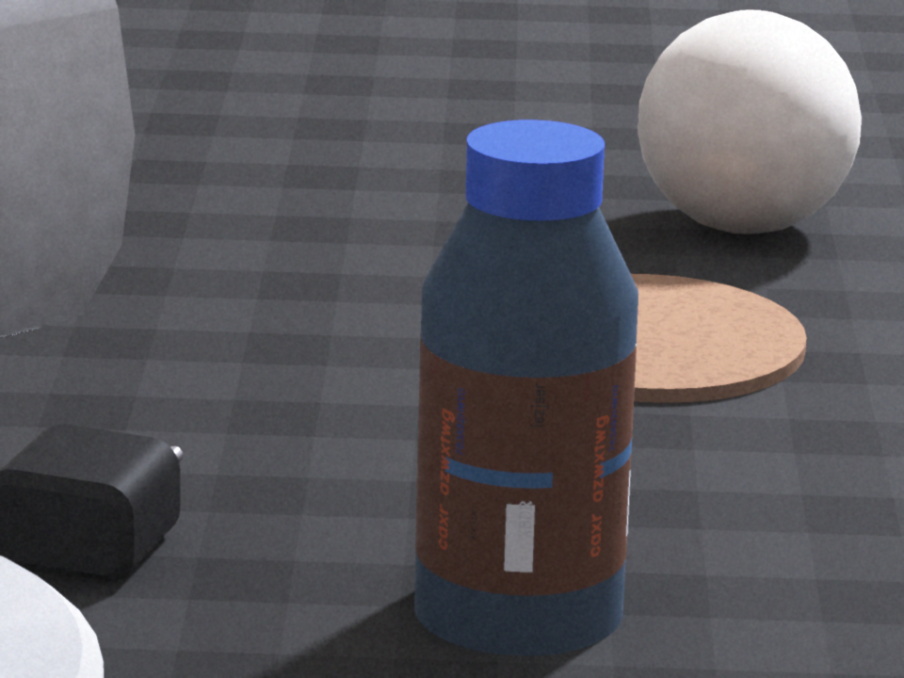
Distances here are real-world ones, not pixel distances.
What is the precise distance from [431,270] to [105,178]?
13.8 cm

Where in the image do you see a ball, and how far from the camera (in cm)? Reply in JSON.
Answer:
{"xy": [749, 122], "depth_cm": 97.9}

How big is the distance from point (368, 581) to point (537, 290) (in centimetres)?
9.9

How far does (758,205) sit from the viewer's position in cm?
99.1

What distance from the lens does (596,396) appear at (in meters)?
0.737

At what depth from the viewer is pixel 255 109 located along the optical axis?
3.678 ft

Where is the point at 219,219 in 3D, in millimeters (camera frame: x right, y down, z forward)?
(-70, -36, 1019)

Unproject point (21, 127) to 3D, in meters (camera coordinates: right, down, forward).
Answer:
(-0.077, -0.038, 0.607)

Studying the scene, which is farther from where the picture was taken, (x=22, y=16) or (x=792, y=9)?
(x=792, y=9)

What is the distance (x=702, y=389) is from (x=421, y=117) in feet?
0.826

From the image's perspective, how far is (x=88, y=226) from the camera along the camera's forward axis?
626 mm

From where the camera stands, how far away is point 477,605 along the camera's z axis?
2.468ft

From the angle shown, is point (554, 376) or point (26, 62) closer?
point (26, 62)

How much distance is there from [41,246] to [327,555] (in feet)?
0.649

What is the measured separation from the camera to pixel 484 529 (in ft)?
2.444

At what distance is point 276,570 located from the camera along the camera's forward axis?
793 millimetres

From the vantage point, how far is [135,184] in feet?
3.437

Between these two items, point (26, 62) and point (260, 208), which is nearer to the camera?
point (26, 62)
